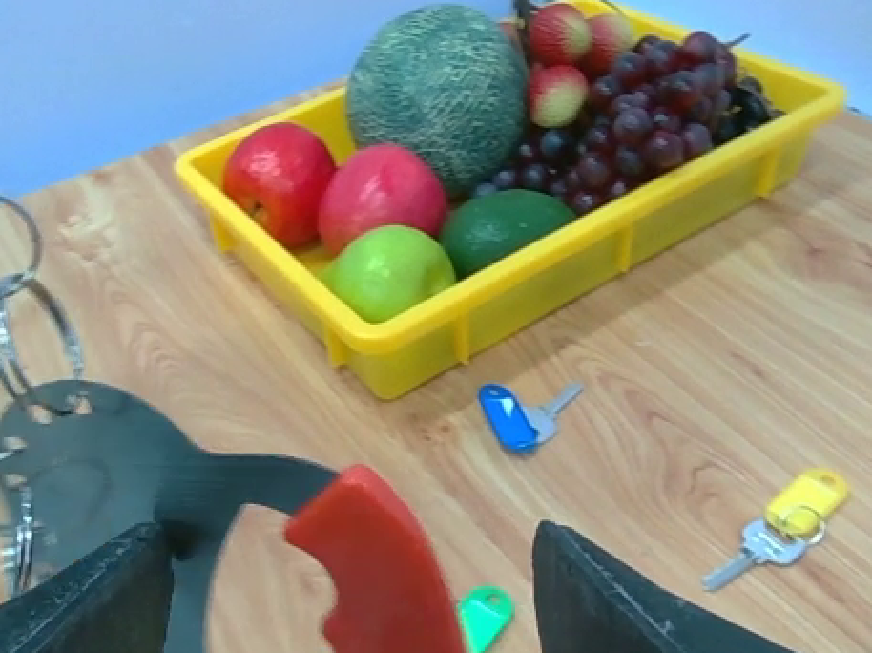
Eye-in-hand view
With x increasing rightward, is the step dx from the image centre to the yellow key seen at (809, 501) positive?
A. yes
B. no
A
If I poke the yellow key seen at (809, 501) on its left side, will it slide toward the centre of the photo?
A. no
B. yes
A
